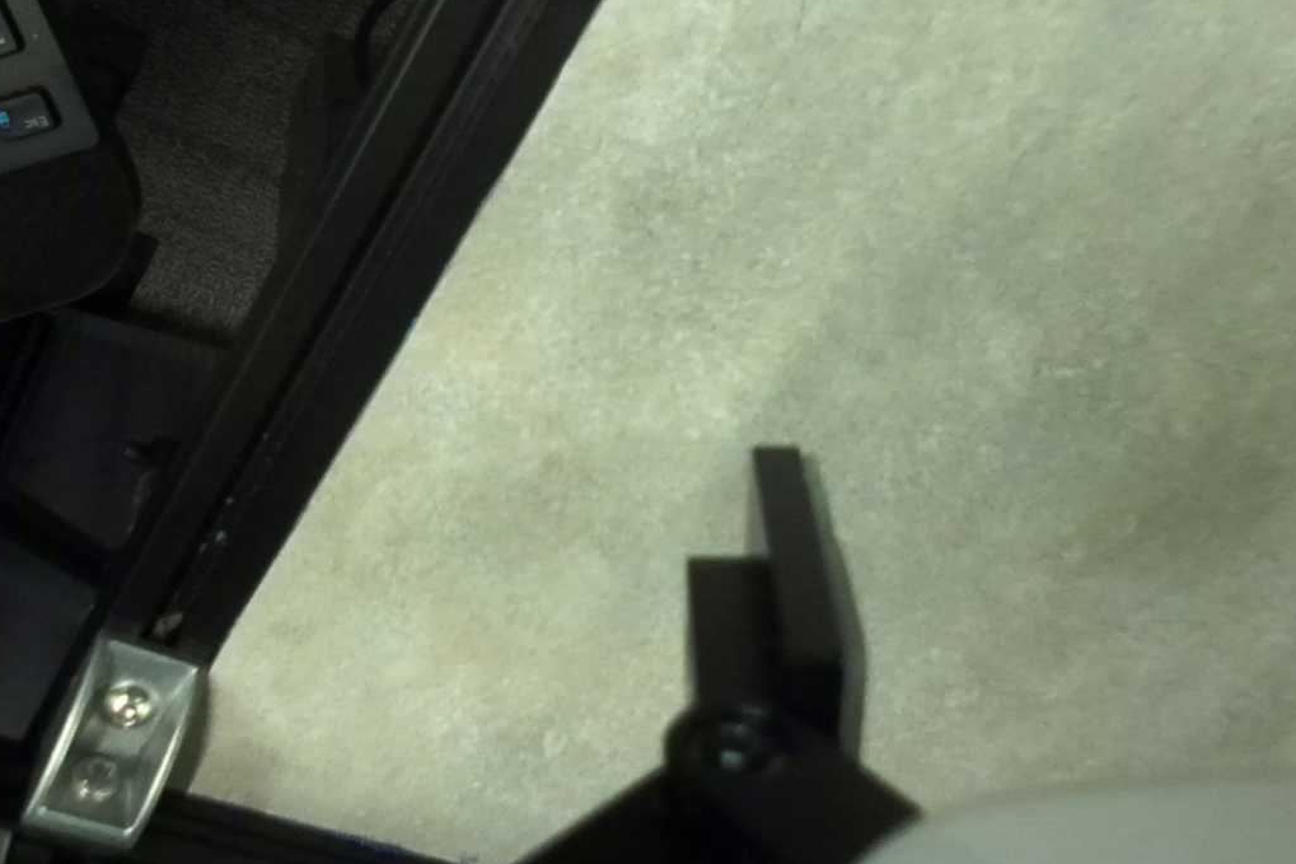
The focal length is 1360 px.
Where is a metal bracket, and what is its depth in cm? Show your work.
Position in the image: (110, 750)
Edges: (76, 841), (152, 649)
Size in the image = √((152 - 76)² + (841 - 649)²) = 206 px
Actual size ≈ 3.4 cm
Distance from the camera = focal length · actual size / size in the image = 1360 · 3.4 / 206 = 22.4 cm
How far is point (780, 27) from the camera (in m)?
0.198
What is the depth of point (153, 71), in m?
1.036
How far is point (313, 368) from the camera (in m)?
0.215
